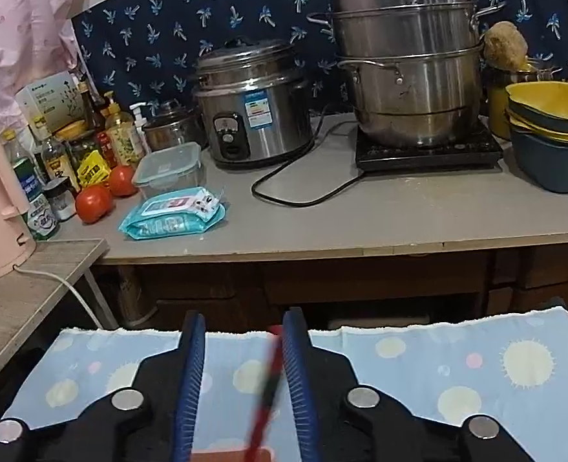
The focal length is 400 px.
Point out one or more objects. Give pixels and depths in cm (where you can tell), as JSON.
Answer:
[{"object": "rice cooker", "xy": [254, 107], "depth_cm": 79.3}, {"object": "back counter", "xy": [402, 215], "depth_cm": 60.6}, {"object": "red chopstick", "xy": [256, 436]}]

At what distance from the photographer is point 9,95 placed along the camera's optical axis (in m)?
0.880

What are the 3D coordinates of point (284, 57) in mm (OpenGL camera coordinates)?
(7, 368, -802)

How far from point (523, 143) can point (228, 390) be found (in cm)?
59.2

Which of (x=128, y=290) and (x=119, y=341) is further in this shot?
(x=128, y=290)

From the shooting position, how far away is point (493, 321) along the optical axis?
418 mm

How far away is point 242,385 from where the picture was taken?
407mm

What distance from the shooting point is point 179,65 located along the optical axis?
1076 mm

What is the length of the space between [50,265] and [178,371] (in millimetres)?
663

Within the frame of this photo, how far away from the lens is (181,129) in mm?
1026

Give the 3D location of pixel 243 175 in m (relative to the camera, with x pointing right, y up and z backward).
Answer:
(-0.086, 0.121, -0.858)

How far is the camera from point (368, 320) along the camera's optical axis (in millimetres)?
765

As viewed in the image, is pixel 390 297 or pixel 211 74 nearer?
pixel 390 297

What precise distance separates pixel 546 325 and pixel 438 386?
16.3 cm

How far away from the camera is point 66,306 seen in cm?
57.0

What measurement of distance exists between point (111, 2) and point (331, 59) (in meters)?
0.677

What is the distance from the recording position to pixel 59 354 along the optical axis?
47.7 centimetres

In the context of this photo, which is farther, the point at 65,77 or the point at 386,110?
the point at 65,77
